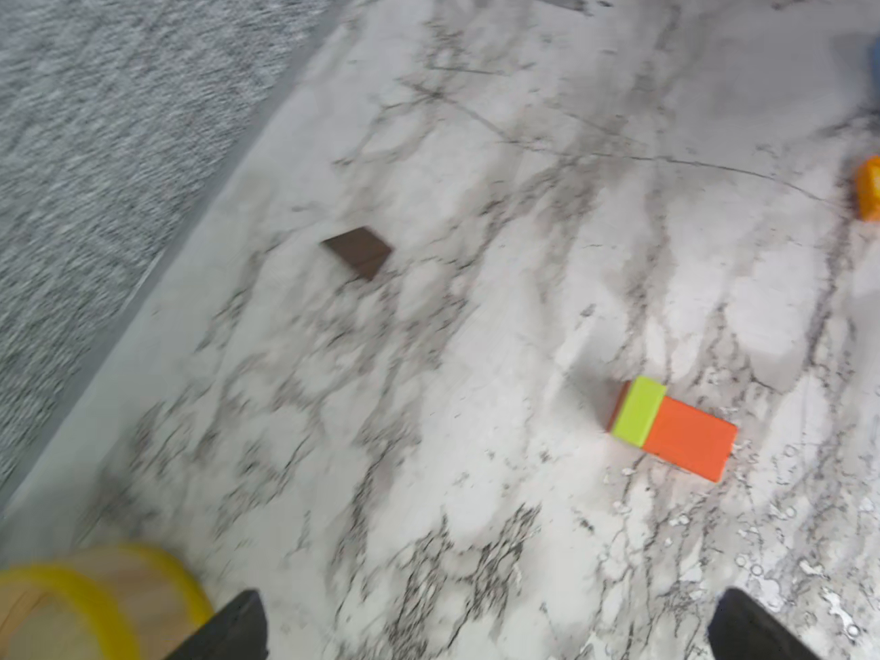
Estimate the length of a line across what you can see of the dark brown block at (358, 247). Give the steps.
Physical size ≈ 3.2 cm
Edges: (343, 234), (380, 266)
Size in the image = √((380 − 343)² + (266 − 234)²) = 49 px
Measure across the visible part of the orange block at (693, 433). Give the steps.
Physical size ≈ 2.9 cm
Edges: (680, 467), (703, 412)
Size in the image = √((703 − 680)² + (467 − 412)²) = 60 px
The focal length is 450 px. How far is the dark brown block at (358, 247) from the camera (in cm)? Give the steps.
Distance from the camera = focal length × physical size / size in the image = 450 × 3.2 / 49 = 29.4 cm
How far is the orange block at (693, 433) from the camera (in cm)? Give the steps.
Distance from the camera = focal length × physical size / size in the image = 450 × 2.9 / 60 = 21.8 cm
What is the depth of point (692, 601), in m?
0.239
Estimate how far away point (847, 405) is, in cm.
23.8
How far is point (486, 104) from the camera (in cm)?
31.1
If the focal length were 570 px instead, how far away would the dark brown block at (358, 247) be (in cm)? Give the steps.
Distance from the camera = focal length × physical size / size in the image = 570 × 3.2 / 49 = 37.2 cm
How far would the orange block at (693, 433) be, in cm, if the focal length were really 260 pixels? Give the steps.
Distance from the camera = focal length × physical size / size in the image = 260 × 2.9 / 60 = 12.6 cm
